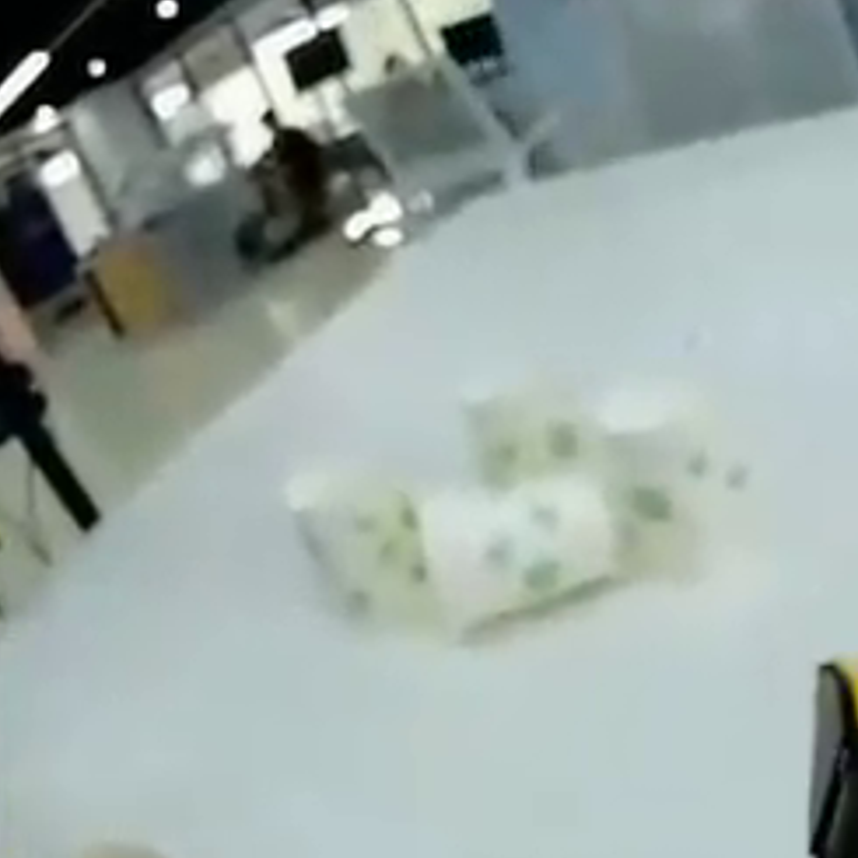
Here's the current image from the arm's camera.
Input: how long is the cup seen at (509, 548) actually, not in the image
Output: about 8.4 cm
